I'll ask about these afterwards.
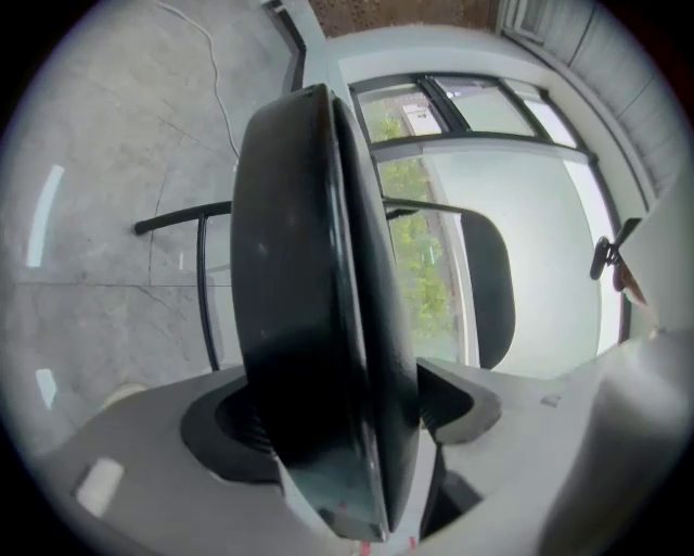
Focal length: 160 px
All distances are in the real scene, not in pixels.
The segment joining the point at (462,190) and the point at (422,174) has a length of 25.6 cm.
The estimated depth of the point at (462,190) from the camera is 72.2 cm.
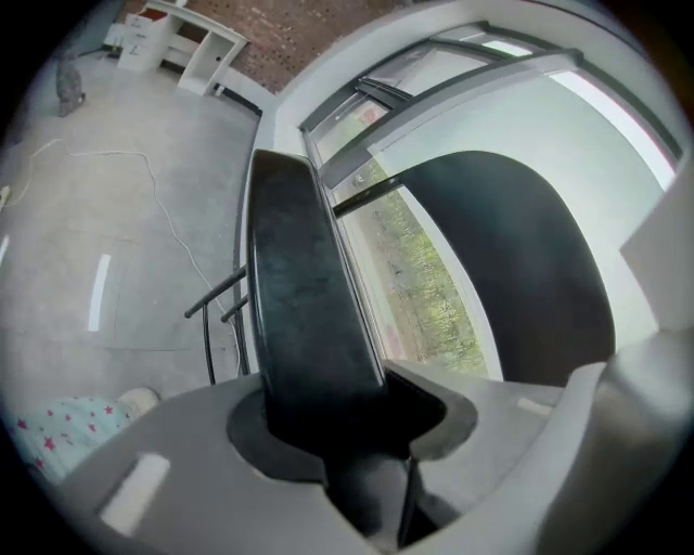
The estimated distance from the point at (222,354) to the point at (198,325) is 12.9 cm.
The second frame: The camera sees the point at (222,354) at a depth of 45.2 cm.
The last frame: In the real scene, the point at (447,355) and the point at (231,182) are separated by 142.3 cm, point to point.
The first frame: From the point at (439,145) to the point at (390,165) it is 32.8 cm.
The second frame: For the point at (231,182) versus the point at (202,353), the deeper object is the point at (231,182).
